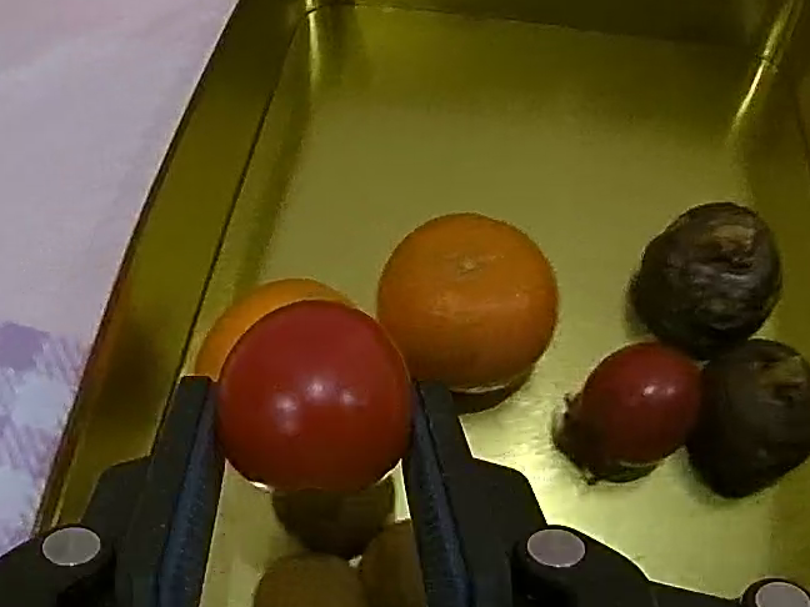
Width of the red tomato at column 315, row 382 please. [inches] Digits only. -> 1.1
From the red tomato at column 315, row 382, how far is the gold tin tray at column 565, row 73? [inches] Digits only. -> 6.7
